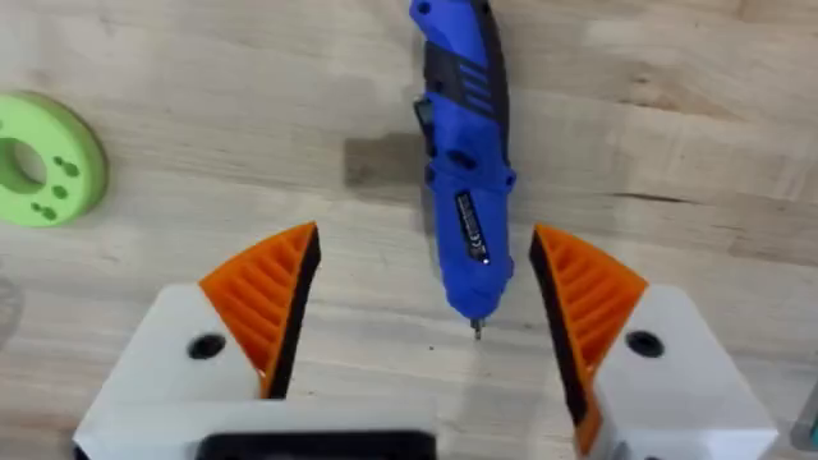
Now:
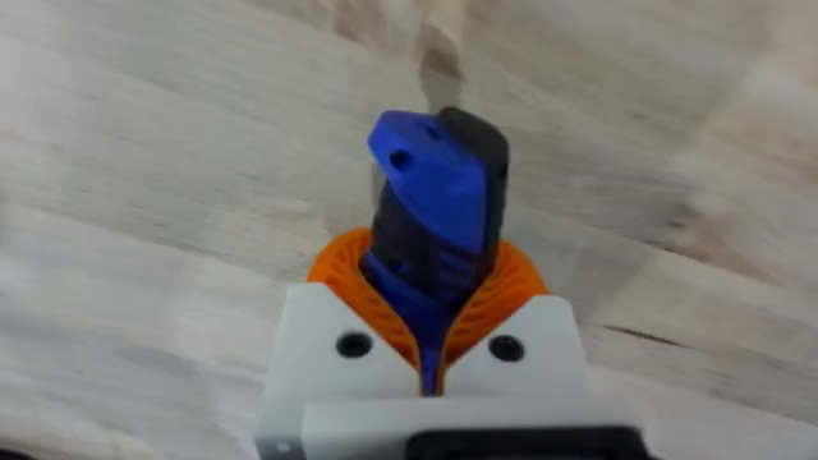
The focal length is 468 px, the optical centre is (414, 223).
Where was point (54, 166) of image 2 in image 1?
[164, 128]
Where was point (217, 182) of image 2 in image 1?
[283, 116]
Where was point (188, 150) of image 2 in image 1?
[260, 92]
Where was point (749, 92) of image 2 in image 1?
out of view
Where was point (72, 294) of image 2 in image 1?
[174, 250]
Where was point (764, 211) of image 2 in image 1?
[708, 53]
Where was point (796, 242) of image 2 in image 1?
[744, 76]
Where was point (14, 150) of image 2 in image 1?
[136, 119]
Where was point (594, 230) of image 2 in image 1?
[578, 99]
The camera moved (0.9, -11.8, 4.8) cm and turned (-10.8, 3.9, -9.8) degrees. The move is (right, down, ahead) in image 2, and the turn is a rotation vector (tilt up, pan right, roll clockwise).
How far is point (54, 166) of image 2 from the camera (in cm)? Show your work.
Same point in image 1: (164, 128)
Lens distortion: small
Corrected for the turn = (164, 128) rotated by (10.8, -3.9, 9.8) degrees = (132, -25)
Parallax in y = -25 - 166 = -191 px
Pixels from centre = -25 - 223 = -248 px
Depth = (focal length * move down - pixels from centre * move ahead) / parallax = (468 * (-11.8) - (-248) * 4.8) / (-191) = (-5522.4 - (-1190.4)) / (-191) = -4332 / (-191) = 22.7 cm
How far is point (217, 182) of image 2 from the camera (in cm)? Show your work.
Same point in image 1: (283, 116)
Lens distortion: small
Corrected for the turn = (283, 116) rotated by (10.8, -3.9, 9.8) degrees = (268, -12)
Parallax in y = -12 - 182 = -194 px
Pixels from centre = -12 - 223 = -235 px
Depth = (focal length * move down - pixels from centre * move ahead) / parallax = (468 * (-11.8) - (-235) * 4.8) / (-194) = (-5522.4 - (-1128)) / (-194) = -4394.4 / (-194) = 22.7 cm
